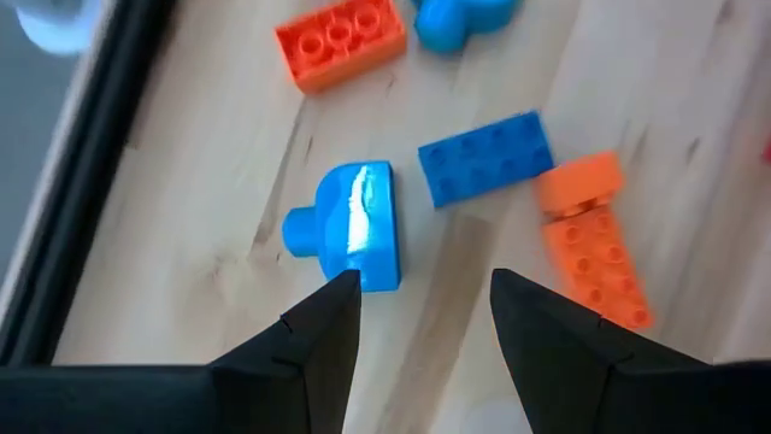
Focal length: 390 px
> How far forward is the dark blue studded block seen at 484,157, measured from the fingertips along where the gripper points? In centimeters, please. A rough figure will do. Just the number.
10
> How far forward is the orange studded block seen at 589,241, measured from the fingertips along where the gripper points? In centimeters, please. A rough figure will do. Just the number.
8
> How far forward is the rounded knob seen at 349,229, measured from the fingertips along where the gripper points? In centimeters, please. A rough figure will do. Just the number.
8
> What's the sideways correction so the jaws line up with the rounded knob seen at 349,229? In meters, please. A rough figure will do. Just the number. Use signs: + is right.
-0.03
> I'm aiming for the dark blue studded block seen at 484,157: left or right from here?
right
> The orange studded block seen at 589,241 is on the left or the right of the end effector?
right
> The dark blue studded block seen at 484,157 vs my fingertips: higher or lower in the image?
higher
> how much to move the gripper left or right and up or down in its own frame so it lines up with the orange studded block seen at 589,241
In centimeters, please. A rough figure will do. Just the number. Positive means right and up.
9, -2
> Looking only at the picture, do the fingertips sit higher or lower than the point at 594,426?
higher
